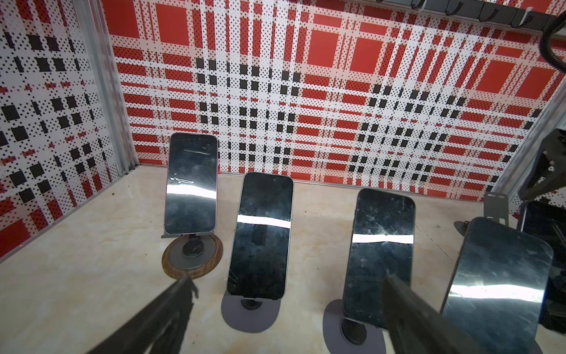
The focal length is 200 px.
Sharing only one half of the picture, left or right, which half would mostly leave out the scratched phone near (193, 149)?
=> right
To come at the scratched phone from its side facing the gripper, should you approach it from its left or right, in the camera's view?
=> right
